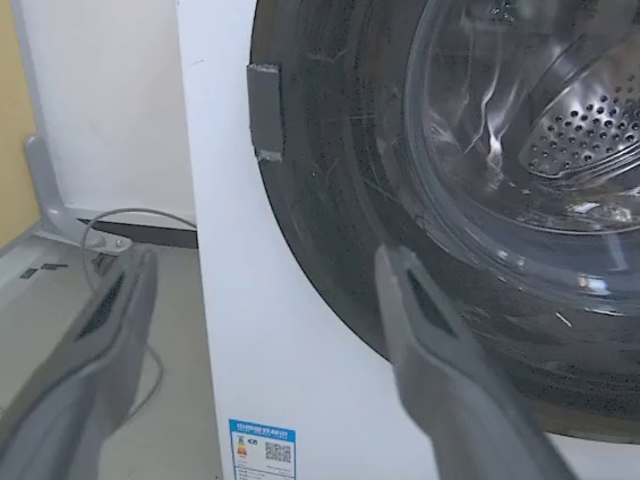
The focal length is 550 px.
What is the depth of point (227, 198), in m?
0.424
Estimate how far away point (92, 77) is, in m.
0.989
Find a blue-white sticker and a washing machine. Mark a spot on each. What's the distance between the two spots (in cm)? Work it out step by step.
Blue-white sticker: pixel (264, 446), depth ≈ 55.8 cm
Washing machine: pixel (602, 65), depth ≈ 36.8 cm
Offset in the image plane ≈ 40.4 cm
Depth offset = 55.8 − 36.8 = 19.0 cm
Total distance = √(offset in the image plane² + depth offset²) = √(40.4² + 19.0²) = 44.6 cm
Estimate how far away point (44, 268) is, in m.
1.097
